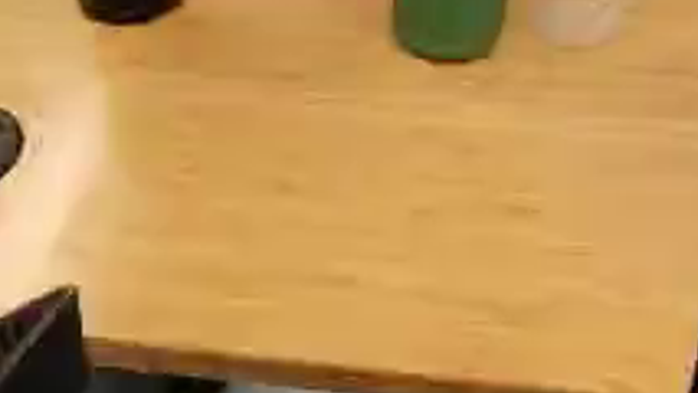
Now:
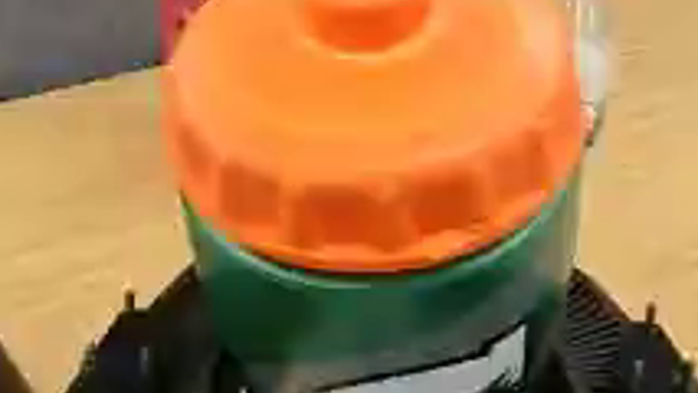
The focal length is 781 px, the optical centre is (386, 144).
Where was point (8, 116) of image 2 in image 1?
out of view
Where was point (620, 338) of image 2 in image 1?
moved
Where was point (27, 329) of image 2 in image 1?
out of view
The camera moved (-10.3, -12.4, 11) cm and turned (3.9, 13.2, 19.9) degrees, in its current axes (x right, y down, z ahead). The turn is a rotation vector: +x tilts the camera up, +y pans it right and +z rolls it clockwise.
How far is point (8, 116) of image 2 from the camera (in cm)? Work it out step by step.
Match in image 1: out of view, so can't triangulate
Estimated depth ≈ 61.1 cm
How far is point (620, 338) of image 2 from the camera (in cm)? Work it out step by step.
Match in image 1: it moved, so can't triangulate
Estimated depth ≈ 15.4 cm
